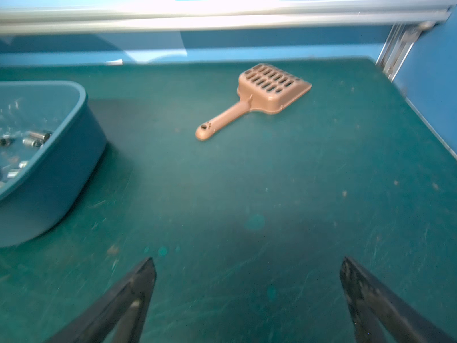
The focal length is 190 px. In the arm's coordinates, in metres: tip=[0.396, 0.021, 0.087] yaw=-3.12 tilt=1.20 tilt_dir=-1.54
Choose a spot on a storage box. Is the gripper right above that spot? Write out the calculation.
Storage box: pixel (59, 183)
Going straight down, the gripper lands at: (251, 305)
Gap right in the picture ≈ -0.180 m
Gap up in the picture ≈ 0.083 m
Picture right, in the arm's axes = (cos(yaw), sin(yaw)) = (cos(-3.12), sin(-3.12)) = (-1.000, -0.022)
Picture up, in the arm's axes = (-sin(yaw), cos(yaw)) = (0.022, -1.000)
Move = gap right × picture right + gap up × picture up = -0.180 × (-1.000, -0.022) + 0.083 × (0.022, -1.000) = (0.182, -0.079) m
Goal = tip + move = (0.396, 0.021) + (0.182, -0.079) = (0.578, -0.058) m
Distance to move = √(0.182² + (-0.079)²) = 0.198 m
Lined up (within 0.02 m)? 0.198 ≥ 0.02, so no
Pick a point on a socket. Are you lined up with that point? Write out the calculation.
Socket: pixel (39, 136)
Going straight down, the gripper lands at: (251, 305)
Gap right in the picture ≈ -0.288 m
Gap up in the picture ≈ 0.176 m
Picture right, in the arm's axes = (cos(yaw), sin(yaw)) = (cos(-3.12), sin(-3.12)) = (-1.000, -0.022)
Picture up, in the arm's axes = (-sin(yaw), cos(yaw)) = (0.022, -1.000)
Move = gap right × picture right + gap up × picture up = -0.288 × (-1.000, -0.022) + 0.176 × (0.022, -1.000) = (0.292, -0.170) m
Goal = tip + move = (0.396, 0.021) + (0.292, -0.170) = (0.688, -0.149) m
Distance to move = √(0.292² + (-0.170)²) = 0.338 m
Lined up (within 0.02 m)? 0.338 ≥ 0.02, so no
